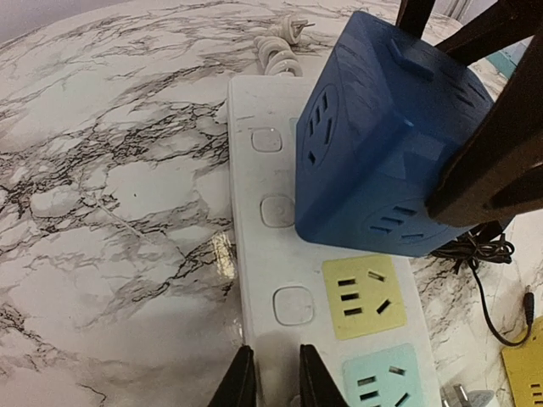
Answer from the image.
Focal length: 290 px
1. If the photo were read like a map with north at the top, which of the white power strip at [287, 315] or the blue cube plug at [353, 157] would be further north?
the blue cube plug
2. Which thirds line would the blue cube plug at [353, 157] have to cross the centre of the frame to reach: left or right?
left
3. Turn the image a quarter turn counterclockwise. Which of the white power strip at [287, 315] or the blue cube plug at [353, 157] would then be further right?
the white power strip
